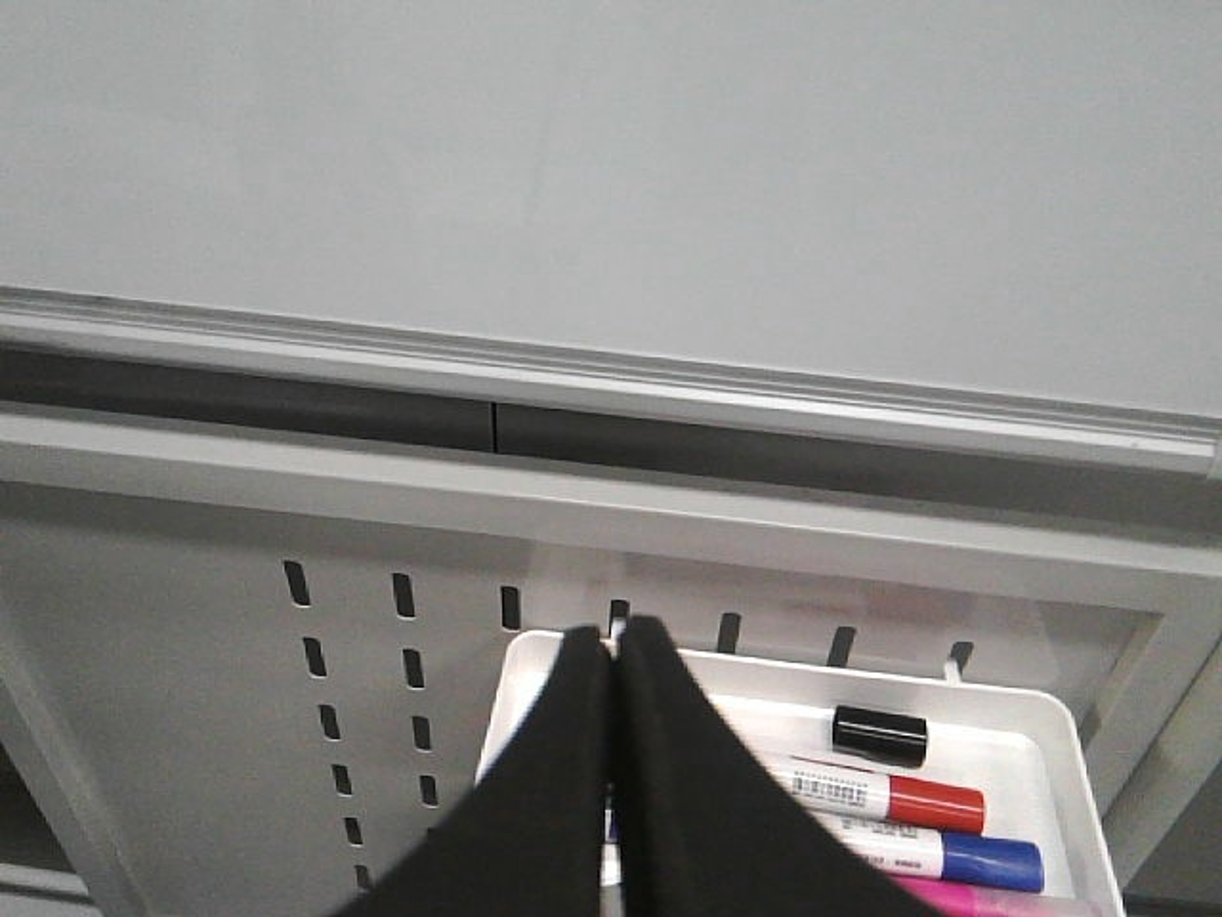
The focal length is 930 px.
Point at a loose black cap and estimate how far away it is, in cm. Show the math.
Location: (881, 730)
Edge pixels: (830, 728), (926, 744)
Size in the image = √((926 − 830)² + (744 − 728)²) = 97 px
Real size ≈ 3.4 cm
Distance from the camera = focal length × real size ÷ size in the image = 930 × 3.4 ÷ 97 = 32.6 cm
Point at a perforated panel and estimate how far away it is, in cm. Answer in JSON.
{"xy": [230, 648], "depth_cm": 38.1}
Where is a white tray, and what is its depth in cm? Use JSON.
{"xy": [1039, 723], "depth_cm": 34.2}
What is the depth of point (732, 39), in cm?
21.7
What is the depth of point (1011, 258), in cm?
24.1
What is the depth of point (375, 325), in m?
0.27
